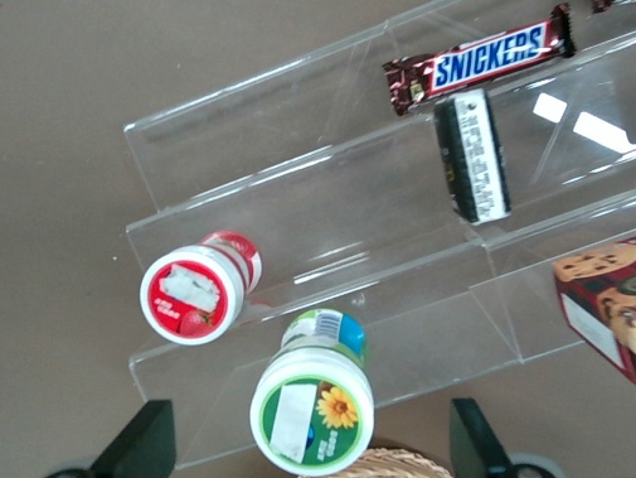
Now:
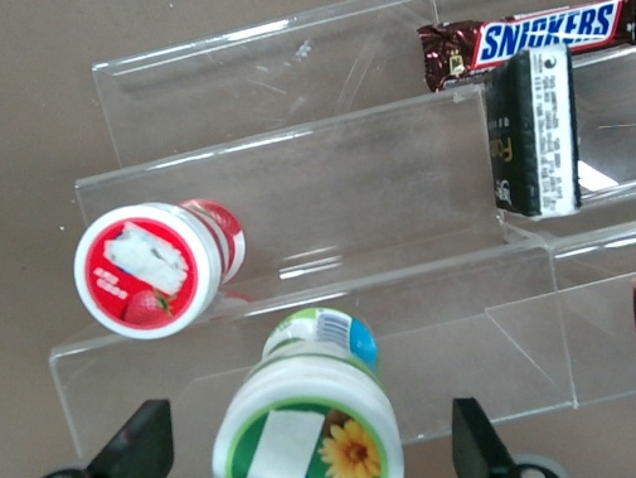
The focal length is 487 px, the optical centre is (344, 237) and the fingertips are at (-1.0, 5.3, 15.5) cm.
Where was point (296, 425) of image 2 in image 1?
[300, 393]
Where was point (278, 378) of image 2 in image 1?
[285, 365]
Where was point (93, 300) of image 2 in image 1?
[156, 321]
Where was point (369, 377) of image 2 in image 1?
[348, 358]
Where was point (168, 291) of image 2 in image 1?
[207, 310]
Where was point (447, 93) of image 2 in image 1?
[407, 123]
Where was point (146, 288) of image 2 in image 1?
[192, 309]
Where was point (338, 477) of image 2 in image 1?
[330, 423]
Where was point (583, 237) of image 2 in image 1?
[513, 235]
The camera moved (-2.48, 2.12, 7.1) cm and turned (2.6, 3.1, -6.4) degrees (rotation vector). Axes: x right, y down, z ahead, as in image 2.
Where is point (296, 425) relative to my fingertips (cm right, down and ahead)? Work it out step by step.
Match in image 1: (300, 393)
Lens distortion: small
Without the rotation = (300, 393) rotated by (-2.6, -3.1, 6.4) degrees = (254, 411)
Shift in x = 254 - 296 = -42 px
Pixels from centre = 254 - 344 = -90 px
Depth = (focal length * move right - pixels from centre * move ahead) / shift = (487 * (-2.48) - (-90) * 7.1) / (-42) = (-1207.76 - (-639)) / (-42) = -568.76 / (-42) = 13.5 cm
Right of the camera = (x - centre x) * depth / focal length = (296 - 344) * 13.5 / 487 = -1.3 cm
Down from the camera = (y - centre y) * depth / focal length = (425 - 237) * 13.5 / 487 = 5.2 cm
From the fingertips = (right, down, depth) - fingertips = (-1.3, 5.2, 13.5) - (-1.0, 5.3, 15.5) = (-0.3, -0.1, -2.0) cm
Would the fingertips close on that exact spot? yes
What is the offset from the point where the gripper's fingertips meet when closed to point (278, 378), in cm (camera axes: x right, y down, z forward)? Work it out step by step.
Match in image 1: (285, 365)
Lens distortion: small
Without the rotation = (285, 365) rotated by (-2.6, -3.1, 6.4) degrees = (242, 381)
Shift in x = 242 - 278 = -36 px
Pixels from centre = 242 - 344 = -102 px
Depth = (focal length * move right - pixels from centre * move ahead) / shift = (487 * (-2.48) - (-102) * 7.1) / (-36) = (-1207.76 - (-724.2)) / (-36) = -483.56 / (-36) = 13.4 cm
Right of the camera = (x - centre x) * depth / focal length = (278 - 344) * 13.4 / 487 = -1.8 cm
Down from the camera = (y - centre y) * depth / focal length = (378 - 237) * 13.4 / 487 = 3.9 cm
From the fingertips = (right, down, depth) - fingertips = (-1.8, 3.9, 13.4) - (-1.0, 5.3, 15.5) = (-0.8, -1.4, -2.1) cm
Would the fingertips close on that exact spot? maybe
